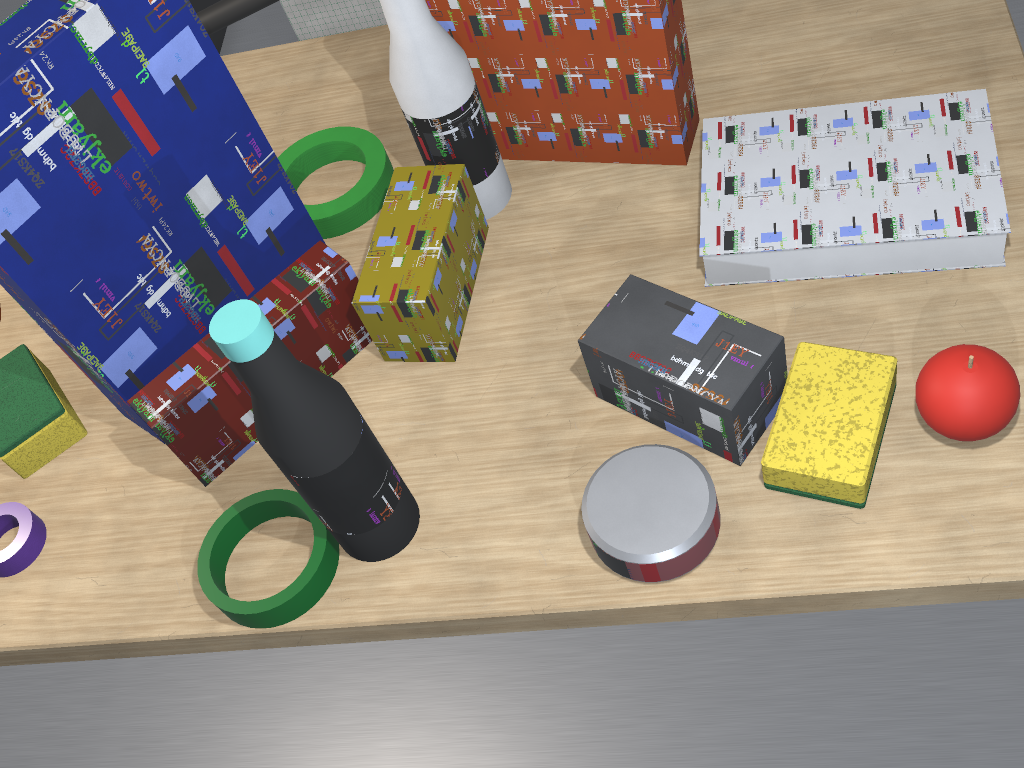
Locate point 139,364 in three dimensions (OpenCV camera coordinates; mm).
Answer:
(-272, -14, 834)

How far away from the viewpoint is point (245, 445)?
857 millimetres

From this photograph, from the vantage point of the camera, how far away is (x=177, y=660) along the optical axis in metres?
1.674

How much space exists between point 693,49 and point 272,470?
511mm

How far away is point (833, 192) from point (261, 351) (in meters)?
0.434

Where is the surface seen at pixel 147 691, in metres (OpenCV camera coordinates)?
(-0.528, 0.445, 1.657)

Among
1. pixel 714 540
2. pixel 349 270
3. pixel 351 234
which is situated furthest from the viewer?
pixel 351 234

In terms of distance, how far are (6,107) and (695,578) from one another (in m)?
0.505

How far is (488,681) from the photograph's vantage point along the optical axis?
5.044 feet

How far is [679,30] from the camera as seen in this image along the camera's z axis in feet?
2.799

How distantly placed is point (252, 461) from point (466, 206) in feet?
0.829

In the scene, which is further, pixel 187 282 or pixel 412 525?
pixel 187 282

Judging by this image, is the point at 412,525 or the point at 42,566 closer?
the point at 412,525

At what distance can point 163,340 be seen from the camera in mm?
843

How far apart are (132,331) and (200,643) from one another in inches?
8.88

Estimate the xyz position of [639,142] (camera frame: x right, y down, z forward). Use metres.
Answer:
(0.102, -0.192, 0.911)

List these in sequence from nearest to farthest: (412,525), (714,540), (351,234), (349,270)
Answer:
(714,540)
(412,525)
(349,270)
(351,234)

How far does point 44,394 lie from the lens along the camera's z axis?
0.893 m

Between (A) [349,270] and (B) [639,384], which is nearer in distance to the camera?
(B) [639,384]

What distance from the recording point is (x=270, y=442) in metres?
0.669

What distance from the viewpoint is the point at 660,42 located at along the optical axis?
0.822m

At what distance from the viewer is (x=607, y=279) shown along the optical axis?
0.871 meters

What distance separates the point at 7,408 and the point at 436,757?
0.817 m
